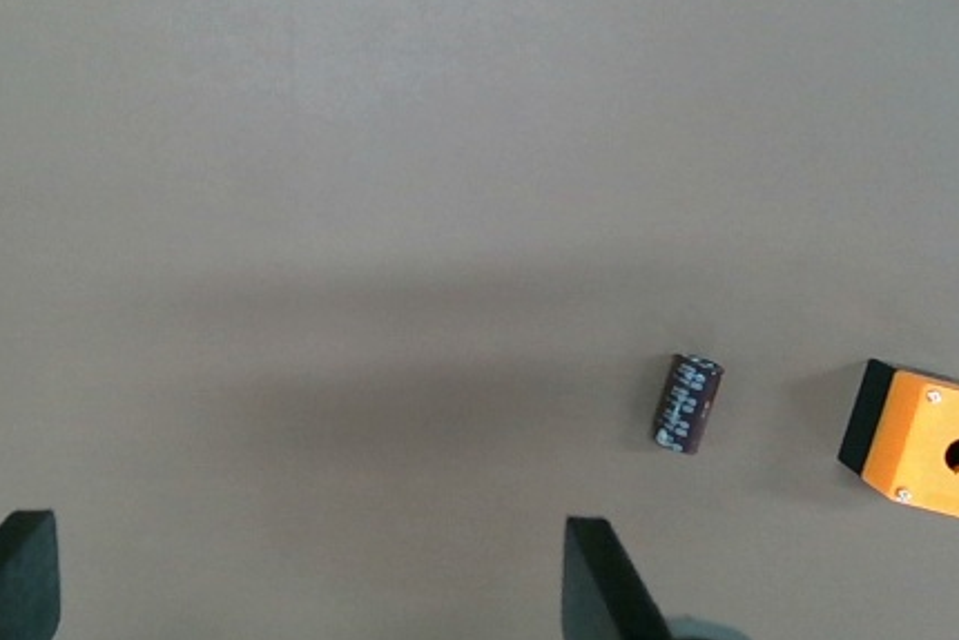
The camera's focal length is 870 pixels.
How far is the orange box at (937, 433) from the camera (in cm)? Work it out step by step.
Physical size ≈ 8.1 cm
Endpoints: (914, 504), (955, 381)
Size in the image = √((955 - 914)² + (504 - 381)²) = 130 px
Distance = focal length × physical size / size in the image = 870 × 8.1 / 130 = 54.2 cm
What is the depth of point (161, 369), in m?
0.597
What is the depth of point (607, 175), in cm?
57.5
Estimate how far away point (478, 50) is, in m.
0.568
